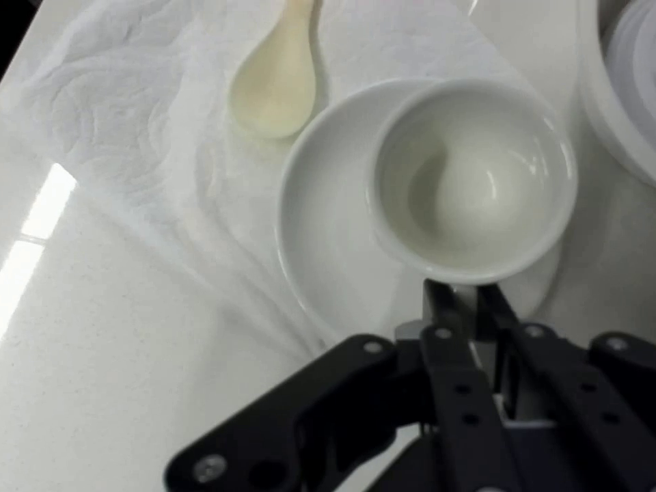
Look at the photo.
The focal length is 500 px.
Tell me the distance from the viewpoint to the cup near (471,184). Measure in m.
About 0.185 metres

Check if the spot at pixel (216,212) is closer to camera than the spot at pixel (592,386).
No

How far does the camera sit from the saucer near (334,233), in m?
About 0.207 metres

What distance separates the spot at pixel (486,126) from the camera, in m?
About 0.166 metres

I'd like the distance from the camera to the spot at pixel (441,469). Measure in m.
About 0.078 metres

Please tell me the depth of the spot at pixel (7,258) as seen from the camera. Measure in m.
About 0.217 metres

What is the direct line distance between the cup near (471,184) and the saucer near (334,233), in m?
About 0.059 metres

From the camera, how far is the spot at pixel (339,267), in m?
About 0.205 metres

